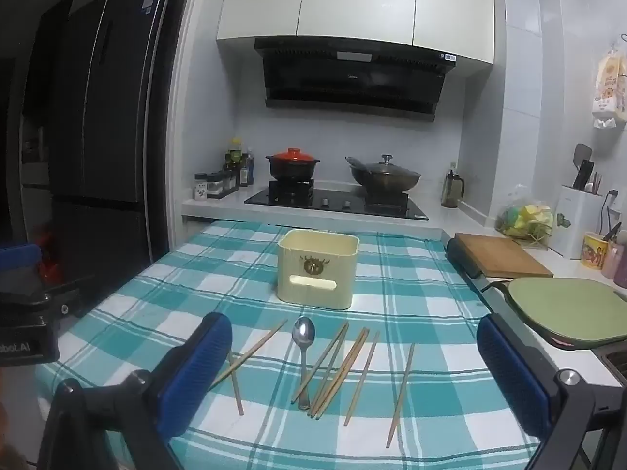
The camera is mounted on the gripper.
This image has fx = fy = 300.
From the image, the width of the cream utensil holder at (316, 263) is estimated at 6.2 inches.
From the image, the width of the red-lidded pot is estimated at 7.9 inches.
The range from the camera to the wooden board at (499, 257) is 29.8 inches.
